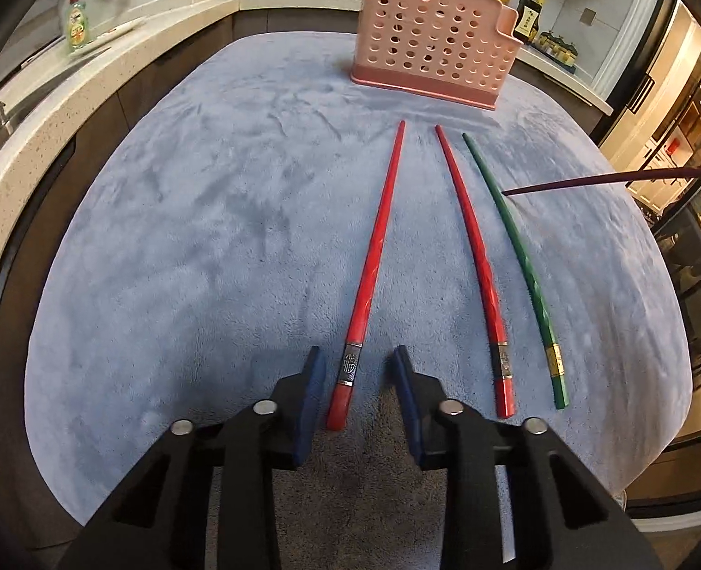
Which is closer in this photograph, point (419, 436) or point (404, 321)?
point (419, 436)

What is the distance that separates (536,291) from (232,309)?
17.5cm

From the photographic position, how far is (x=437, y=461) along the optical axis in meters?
0.065

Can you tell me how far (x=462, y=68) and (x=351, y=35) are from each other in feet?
0.946

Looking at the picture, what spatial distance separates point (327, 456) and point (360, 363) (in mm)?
45

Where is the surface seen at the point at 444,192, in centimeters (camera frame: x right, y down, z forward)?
(6.5, -6.4, 18.2)

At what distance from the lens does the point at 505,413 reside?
4.48 inches

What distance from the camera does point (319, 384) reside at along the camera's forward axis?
4.04 inches

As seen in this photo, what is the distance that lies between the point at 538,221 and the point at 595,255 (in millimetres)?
72

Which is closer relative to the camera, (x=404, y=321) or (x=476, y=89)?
(x=404, y=321)

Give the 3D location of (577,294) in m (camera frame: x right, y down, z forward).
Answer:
(0.165, 0.008, 0.158)

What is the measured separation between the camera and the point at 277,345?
123mm

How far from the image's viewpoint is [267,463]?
0.198ft

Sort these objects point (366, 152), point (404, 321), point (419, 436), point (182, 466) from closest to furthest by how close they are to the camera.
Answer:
point (182, 466) → point (419, 436) → point (404, 321) → point (366, 152)

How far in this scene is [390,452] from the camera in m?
0.107

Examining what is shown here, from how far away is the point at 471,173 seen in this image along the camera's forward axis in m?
0.198

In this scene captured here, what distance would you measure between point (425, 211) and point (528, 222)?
9.0 cm

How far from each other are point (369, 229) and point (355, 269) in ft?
0.092

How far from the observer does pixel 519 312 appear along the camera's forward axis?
0.146 m

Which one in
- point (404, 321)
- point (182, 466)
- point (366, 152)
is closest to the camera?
point (182, 466)

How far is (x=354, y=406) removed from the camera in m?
0.115

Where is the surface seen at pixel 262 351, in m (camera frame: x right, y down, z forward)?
(-0.040, 0.030, 0.121)

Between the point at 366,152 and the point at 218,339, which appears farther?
the point at 366,152
